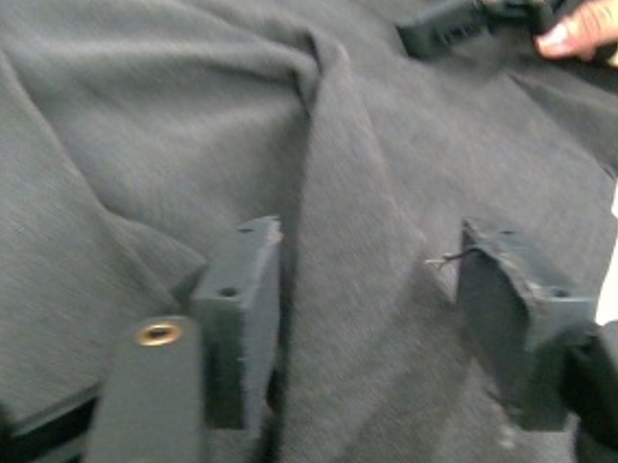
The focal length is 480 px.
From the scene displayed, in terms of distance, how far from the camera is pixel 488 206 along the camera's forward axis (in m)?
0.210

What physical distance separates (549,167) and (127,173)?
0.194 meters

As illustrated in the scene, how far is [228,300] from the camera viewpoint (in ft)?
0.245

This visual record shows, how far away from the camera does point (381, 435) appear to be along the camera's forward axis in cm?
12.9

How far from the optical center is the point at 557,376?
0.076 meters

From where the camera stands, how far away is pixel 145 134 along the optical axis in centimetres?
18.6

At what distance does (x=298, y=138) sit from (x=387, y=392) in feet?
0.351

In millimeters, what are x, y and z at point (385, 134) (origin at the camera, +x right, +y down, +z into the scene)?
(36, -45, 221)

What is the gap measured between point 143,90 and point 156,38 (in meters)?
0.031

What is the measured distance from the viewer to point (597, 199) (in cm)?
22.6

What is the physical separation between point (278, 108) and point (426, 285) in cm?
9.6

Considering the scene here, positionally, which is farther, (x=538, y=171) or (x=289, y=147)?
(x=538, y=171)

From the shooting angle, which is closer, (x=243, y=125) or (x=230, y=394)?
(x=230, y=394)

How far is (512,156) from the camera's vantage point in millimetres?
230

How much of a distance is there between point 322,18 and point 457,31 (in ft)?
0.236

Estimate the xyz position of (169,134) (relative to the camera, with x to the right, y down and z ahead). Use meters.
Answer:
(-0.054, -0.038, 0.188)

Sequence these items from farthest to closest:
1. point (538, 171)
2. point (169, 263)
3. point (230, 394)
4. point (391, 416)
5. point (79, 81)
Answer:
point (538, 171)
point (79, 81)
point (169, 263)
point (391, 416)
point (230, 394)

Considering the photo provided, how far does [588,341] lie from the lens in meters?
0.072

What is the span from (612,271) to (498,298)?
0.157 m

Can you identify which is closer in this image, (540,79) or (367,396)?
(367,396)

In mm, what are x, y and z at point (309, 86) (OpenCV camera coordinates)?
(0, -64, 209)

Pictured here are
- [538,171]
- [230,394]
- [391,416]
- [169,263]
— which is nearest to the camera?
[230,394]

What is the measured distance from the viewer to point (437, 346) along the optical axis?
15.9cm
